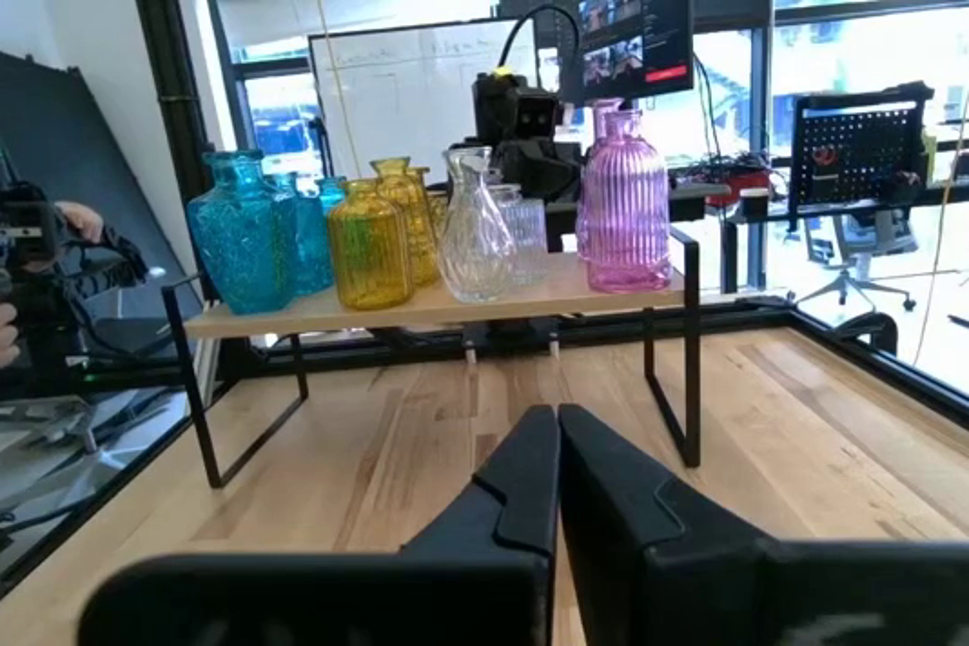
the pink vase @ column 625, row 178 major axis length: 13 cm.
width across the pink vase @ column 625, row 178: 6 cm.
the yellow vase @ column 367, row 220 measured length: 10 cm.
